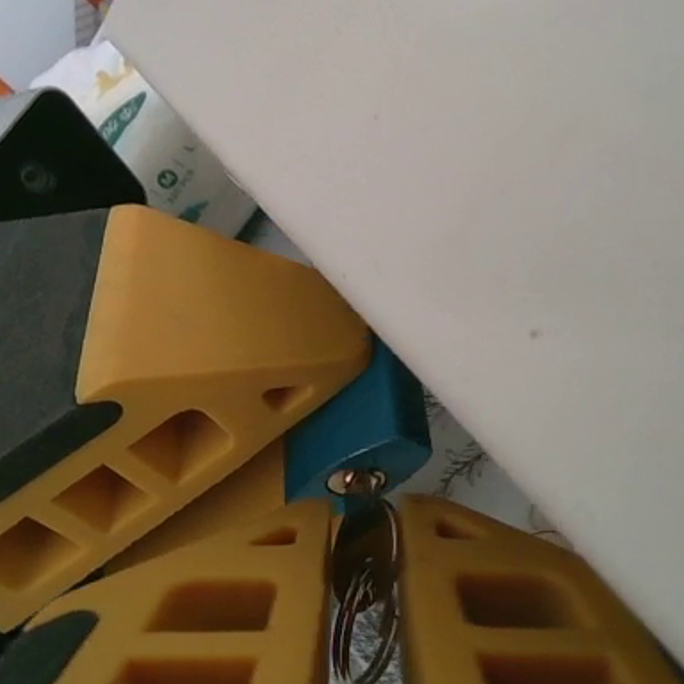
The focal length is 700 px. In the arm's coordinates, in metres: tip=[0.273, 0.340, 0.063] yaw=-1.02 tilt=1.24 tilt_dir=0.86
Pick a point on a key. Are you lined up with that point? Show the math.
Key: at (364, 542)
Where the gripper would land if lowered vertically: (375, 540)
Error right in the image ≈ -0.002 m
Error up in the image ≈ 0.000 m
Image right, in the arm's axes = (cos(yaw), sin(yaw)) = (cos(-1.02), sin(-1.02)) = (0.523, -0.852)
Image up, in the arm's axes = (-sin(yaw), cos(yaw)) = (0.852, 0.523)
Move = error right × image right + error up × image up = -0.002 × (0.523, -0.852) + 0.000 × (0.852, 0.523) = (-0.001, 0.002) m
Target = tip + move = (0.273, 0.340) + (-0.001, 0.002) = (0.272, 0.342) m
Length of the move = √((-0.001)² + 0.002²) = 0.002 m
Lined up (within 0.02 m)? 0.002 < 0.02, so yes
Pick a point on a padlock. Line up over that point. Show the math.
Padlock: at (362, 430)
Where the gripper would land if lowered vertically: (375, 540)
Error right in the image ≈ 0.004 m
Error up in the image ≈ 0.013 m
Image right, in the arm's axes = (cos(yaw), sin(yaw)) = (cos(-1.02), sin(-1.02)) = (0.523, -0.852)
Image up, in the arm's axes = (-sin(yaw), cos(yaw)) = (0.852, 0.523)
Move = error right × image right + error up × image up = 0.004 × (0.523, -0.852) + 0.013 × (0.852, 0.523) = (0.013, 0.003) m
Target = tip + move = (0.273, 0.340) + (0.013, 0.003) = (0.286, 0.343) m
Length of the move = √(0.013² + 0.003²) = 0.013 m
Lined up already (within 0.02 m)? 0.013 < 0.02, so yes
